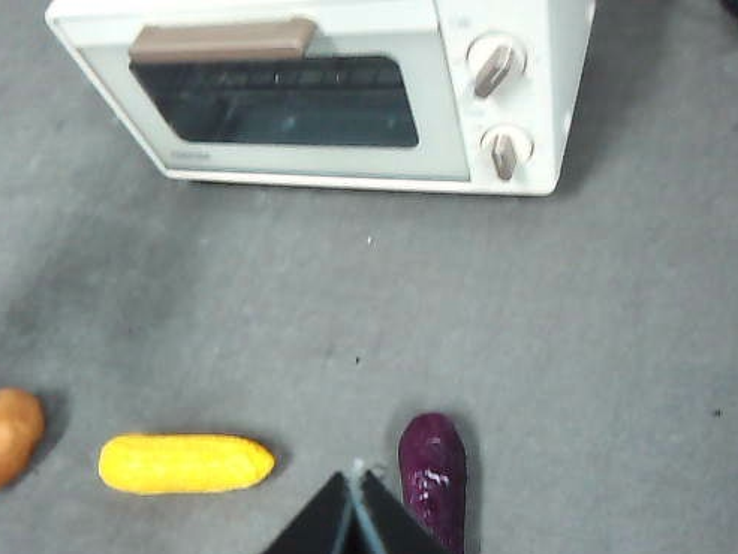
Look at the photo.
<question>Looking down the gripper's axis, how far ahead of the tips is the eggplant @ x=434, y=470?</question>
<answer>around 25.3 centimeters</answer>
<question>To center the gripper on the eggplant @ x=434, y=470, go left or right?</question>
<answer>right</answer>
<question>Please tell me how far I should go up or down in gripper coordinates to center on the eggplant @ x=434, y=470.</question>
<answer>down by 14.7 centimeters</answer>
